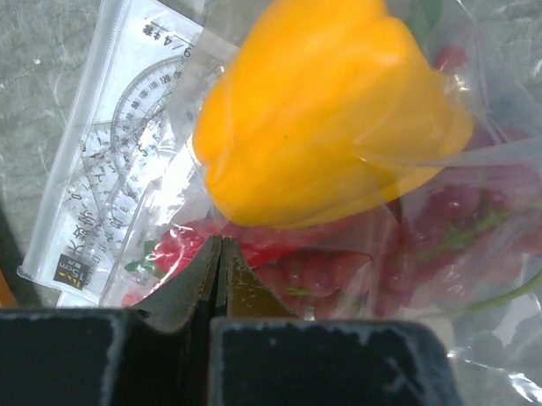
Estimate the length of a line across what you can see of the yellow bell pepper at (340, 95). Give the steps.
True size ≈ 7.2 cm
Endpoints: (210, 194), (414, 40)
Size in pixels = √((414 − 210)² + (194 − 40)²) = 256 px
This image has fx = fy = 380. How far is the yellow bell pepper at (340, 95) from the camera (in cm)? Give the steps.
Distance from the camera = focal length × true size / size in pixels = 380 × 7.2 / 256 = 10.7 cm
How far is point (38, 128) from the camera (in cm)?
19.3
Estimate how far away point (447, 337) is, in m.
0.21
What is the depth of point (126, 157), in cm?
19.0
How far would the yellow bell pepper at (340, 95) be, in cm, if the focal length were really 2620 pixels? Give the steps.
Distance from the camera = focal length × true size / size in pixels = 2620 × 7.2 / 256 = 73.7 cm
